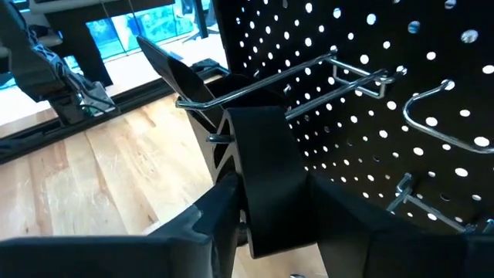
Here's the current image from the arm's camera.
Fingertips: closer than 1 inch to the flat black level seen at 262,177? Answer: yes
